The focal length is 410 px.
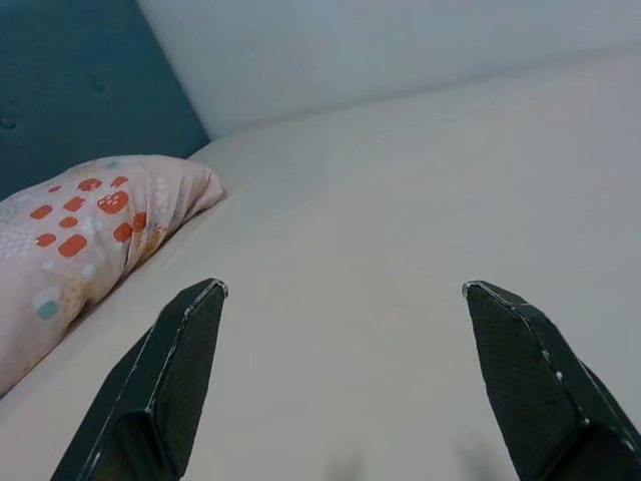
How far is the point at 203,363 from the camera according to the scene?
0.09 m

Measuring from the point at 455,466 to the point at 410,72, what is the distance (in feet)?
2.59

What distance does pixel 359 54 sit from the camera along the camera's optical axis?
865mm

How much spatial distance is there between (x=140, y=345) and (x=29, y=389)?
51.1cm

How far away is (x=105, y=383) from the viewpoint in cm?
7.1

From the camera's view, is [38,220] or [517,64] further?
[517,64]

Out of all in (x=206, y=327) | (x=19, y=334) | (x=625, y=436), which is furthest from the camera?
(x=19, y=334)

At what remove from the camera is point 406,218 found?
47.6cm

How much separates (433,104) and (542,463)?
2.573 feet

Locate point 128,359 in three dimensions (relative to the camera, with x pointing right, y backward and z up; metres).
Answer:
(-0.036, -0.075, -0.022)

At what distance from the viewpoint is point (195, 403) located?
86mm

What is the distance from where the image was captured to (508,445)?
8.6cm

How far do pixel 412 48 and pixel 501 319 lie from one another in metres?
0.84

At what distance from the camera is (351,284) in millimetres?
403

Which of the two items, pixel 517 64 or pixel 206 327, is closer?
pixel 206 327

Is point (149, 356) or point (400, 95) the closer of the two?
point (149, 356)

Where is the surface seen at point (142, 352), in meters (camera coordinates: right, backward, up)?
(-0.034, -0.076, -0.021)

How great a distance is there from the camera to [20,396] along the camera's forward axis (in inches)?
18.01

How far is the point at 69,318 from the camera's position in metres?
0.56

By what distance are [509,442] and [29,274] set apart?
1.966ft

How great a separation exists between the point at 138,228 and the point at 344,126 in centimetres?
45.3

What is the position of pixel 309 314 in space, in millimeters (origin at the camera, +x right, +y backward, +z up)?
(-12, -384, -72)

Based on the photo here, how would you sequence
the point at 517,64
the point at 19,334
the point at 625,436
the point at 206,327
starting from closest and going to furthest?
1. the point at 625,436
2. the point at 206,327
3. the point at 19,334
4. the point at 517,64
